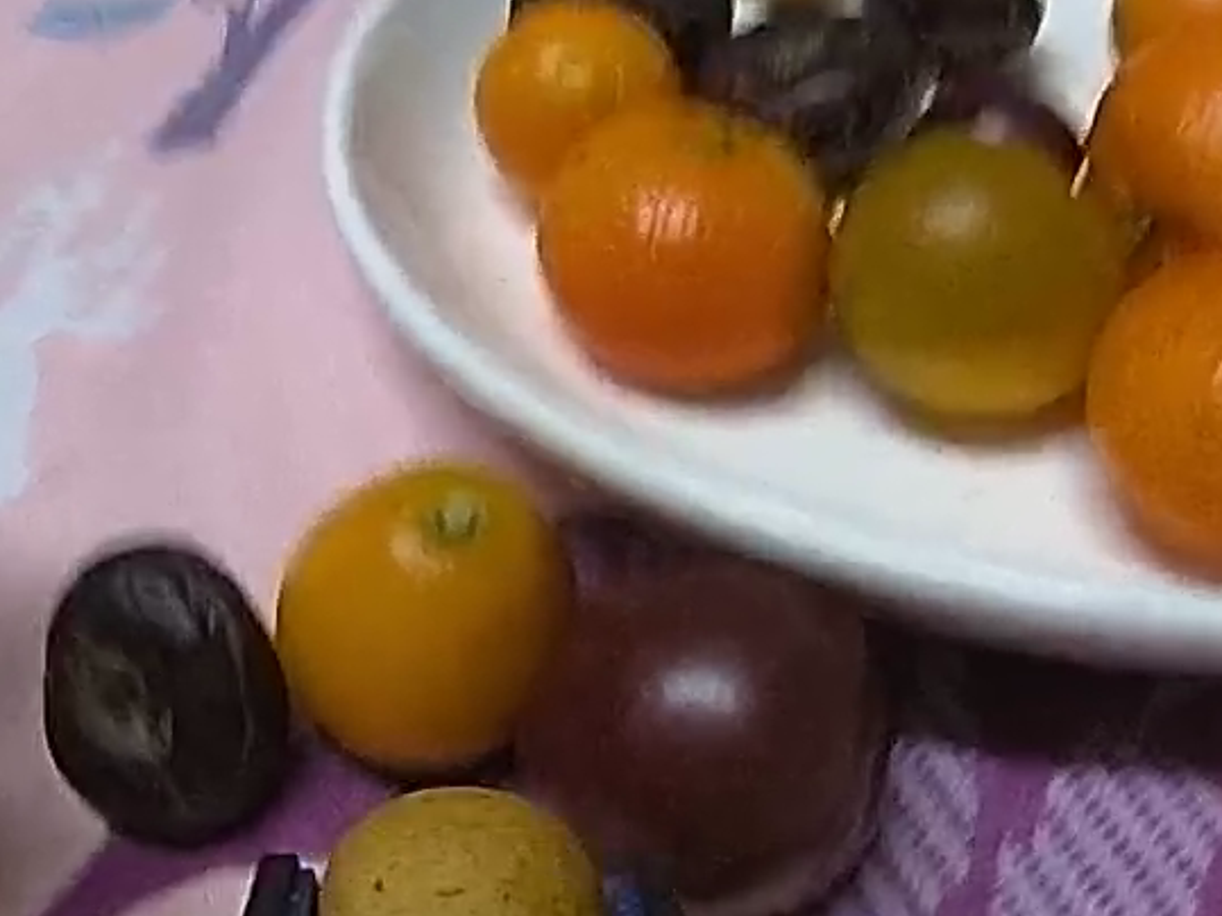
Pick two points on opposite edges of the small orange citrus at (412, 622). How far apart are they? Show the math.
True span ≈ 3.7 cm
Edge pixels: (348, 759), (486, 468)
Span in pixels = √((486 − 348)² + (759 − 468)²) = 322 px
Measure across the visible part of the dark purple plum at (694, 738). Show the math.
True span ≈ 3.8 cm
Edge pixels: (531, 696), (880, 786)
Span in pixels = √((880 − 531)² + (786 − 696)²) = 360 px
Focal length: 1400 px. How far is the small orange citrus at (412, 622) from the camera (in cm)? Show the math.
Depth = focal length × true span / span in pixels = 1400 × 3.7 / 322 = 16.1 cm
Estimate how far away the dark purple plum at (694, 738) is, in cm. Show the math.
Depth = focal length × true span / span in pixels = 1400 × 3.8 / 360 = 14.8 cm
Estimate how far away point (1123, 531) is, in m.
0.168
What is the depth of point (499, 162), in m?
0.221
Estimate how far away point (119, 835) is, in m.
0.180
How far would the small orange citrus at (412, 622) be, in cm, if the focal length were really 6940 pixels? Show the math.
Depth = focal length × true span / span in pixels = 6940 × 3.7 / 322 = 79.7 cm
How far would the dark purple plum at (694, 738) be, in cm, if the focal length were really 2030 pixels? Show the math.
Depth = focal length × true span / span in pixels = 2030 × 3.8 / 360 = 21.4 cm
